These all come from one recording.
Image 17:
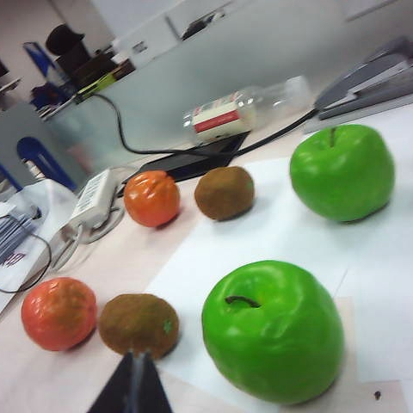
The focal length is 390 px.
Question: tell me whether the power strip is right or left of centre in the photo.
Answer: left

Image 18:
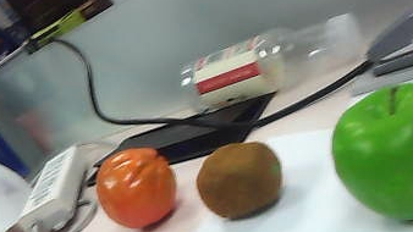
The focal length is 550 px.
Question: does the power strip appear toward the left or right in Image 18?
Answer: left

